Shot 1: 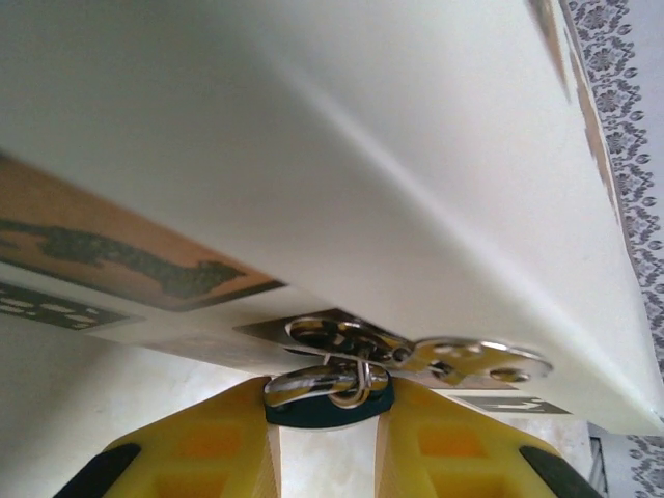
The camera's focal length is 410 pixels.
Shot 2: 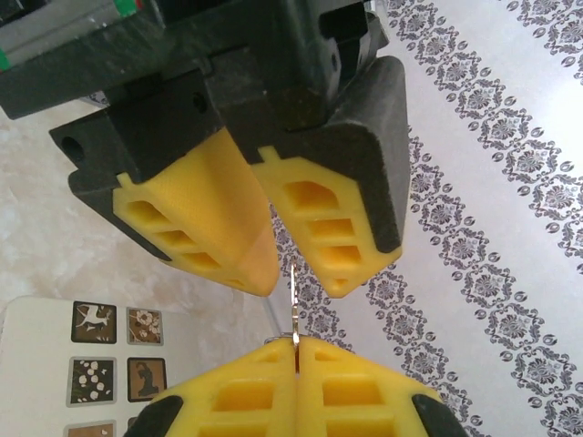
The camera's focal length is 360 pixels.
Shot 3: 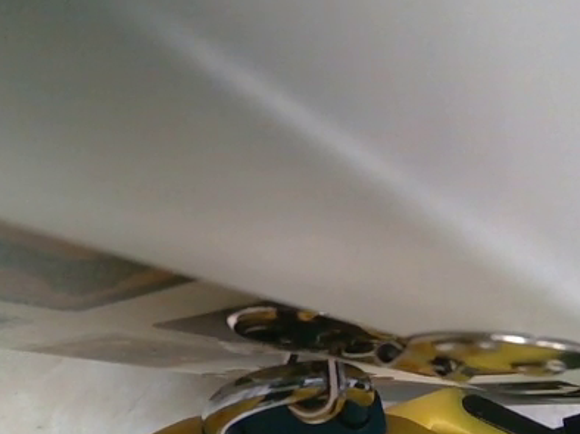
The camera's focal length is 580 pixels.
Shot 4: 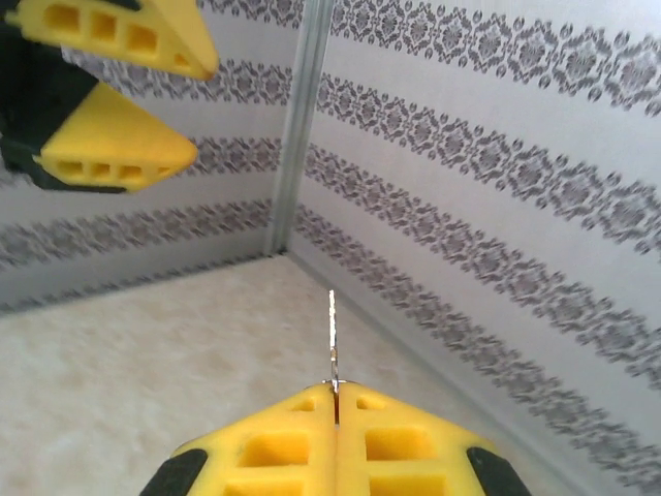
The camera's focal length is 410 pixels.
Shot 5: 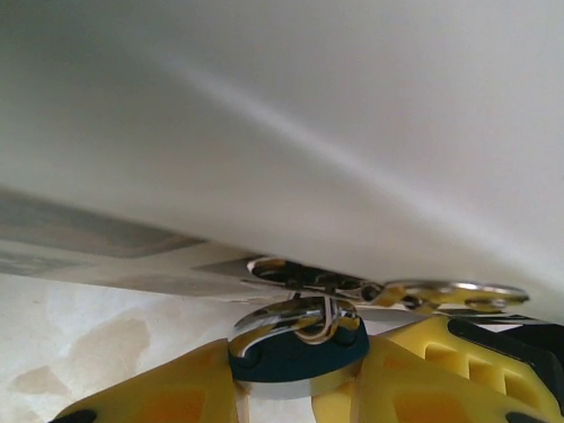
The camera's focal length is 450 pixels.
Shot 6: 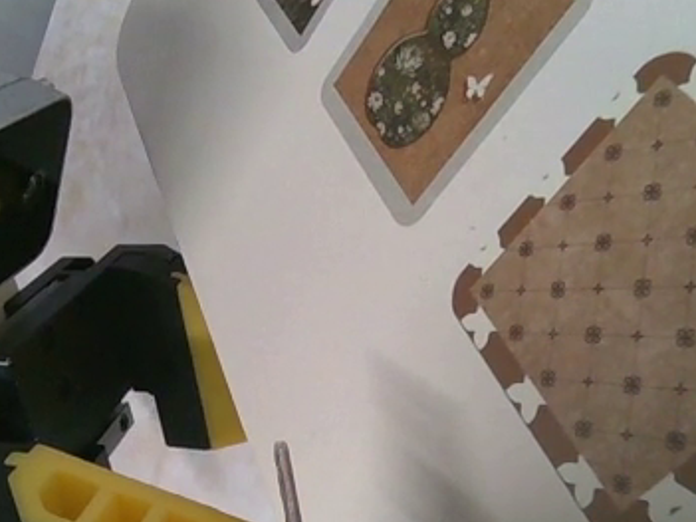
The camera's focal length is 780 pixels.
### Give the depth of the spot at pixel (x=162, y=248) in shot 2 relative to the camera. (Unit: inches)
The spot at pixel (x=162, y=248) in shot 2 sits about 4.1 in away.

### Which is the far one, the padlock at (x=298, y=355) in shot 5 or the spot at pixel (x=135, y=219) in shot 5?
My answer is the padlock at (x=298, y=355) in shot 5.

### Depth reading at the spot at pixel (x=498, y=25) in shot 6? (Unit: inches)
It's roughly 4.3 in from the lens.

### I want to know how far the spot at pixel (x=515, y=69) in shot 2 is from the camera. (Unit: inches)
Around 20.2 in.

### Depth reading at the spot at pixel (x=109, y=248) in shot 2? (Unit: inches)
That's 18.7 in.

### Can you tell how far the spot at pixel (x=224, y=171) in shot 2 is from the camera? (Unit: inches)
Close to 4.1 in.

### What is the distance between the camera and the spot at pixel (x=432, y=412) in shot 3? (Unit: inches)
It's 4.5 in away.

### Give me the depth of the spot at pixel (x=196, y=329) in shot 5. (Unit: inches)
Its depth is about 6.4 in.

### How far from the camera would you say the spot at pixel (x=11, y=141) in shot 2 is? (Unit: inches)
17.7 in from the camera.

